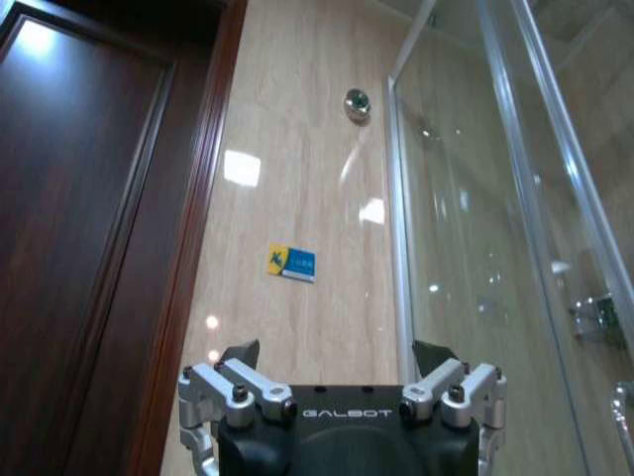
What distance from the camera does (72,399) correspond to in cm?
65.2

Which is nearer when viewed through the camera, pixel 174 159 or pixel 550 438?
pixel 550 438

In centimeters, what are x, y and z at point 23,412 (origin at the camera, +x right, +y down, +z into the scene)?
(-58.7, 24.6, 63.0)

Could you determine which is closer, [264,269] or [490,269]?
[490,269]

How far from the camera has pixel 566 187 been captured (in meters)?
0.483

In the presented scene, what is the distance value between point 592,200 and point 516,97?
0.210 metres

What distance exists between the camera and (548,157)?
1.698 feet

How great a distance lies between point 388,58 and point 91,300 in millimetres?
1100

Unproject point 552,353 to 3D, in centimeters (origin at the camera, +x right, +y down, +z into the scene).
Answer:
(32.7, 11.4, 45.0)

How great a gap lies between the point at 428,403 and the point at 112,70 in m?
1.125

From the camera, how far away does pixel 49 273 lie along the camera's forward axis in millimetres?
708

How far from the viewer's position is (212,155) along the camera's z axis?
0.810 meters

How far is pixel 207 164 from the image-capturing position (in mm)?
795

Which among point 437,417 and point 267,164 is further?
point 267,164

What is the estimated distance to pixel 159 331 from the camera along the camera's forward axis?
0.640 meters

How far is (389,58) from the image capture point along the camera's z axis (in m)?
1.201

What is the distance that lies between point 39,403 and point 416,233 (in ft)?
2.912

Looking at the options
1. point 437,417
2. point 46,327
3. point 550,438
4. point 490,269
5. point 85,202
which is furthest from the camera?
point 85,202

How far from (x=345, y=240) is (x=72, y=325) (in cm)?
64.1

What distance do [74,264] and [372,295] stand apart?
0.707 meters

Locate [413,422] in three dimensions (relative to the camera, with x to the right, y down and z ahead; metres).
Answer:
(0.036, 0.051, 0.122)

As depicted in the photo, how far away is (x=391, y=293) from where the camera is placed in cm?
84.4

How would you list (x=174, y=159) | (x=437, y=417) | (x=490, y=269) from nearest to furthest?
1. (x=437, y=417)
2. (x=490, y=269)
3. (x=174, y=159)
